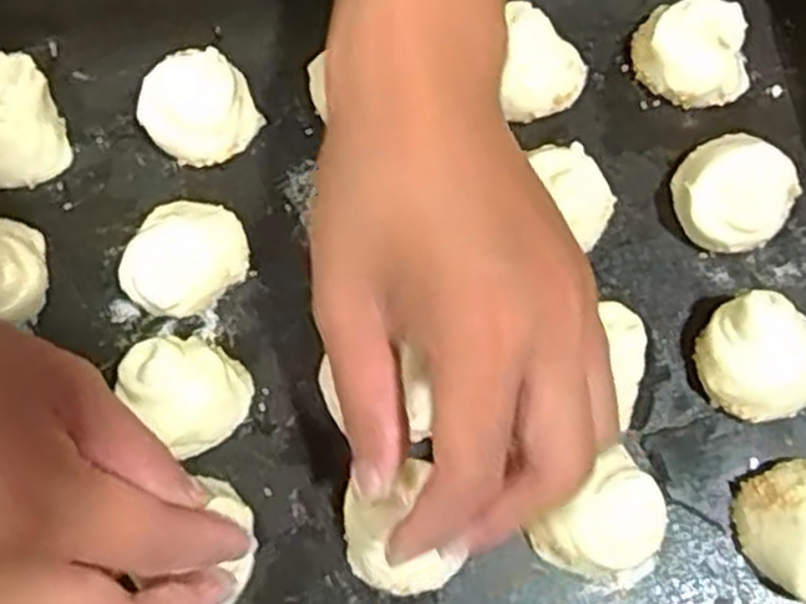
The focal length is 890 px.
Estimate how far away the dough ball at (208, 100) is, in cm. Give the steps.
Edges: (160, 60), (237, 155)
Actual span ≈ 4.9 cm
Span in pixels = √((237 - 160)² + (155 - 60)²) = 122 px
Distance = focal length · actual span / span in pixels = 890 · 4.9 / 122 = 35.7 cm
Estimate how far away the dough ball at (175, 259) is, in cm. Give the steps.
Edges: (117, 267), (249, 267)
Actual span ≈ 5.0 cm
Span in pixels = 249 - 117 = 132 px
Distance = focal length · actual span / span in pixels = 890 · 5.0 / 132 = 33.7 cm
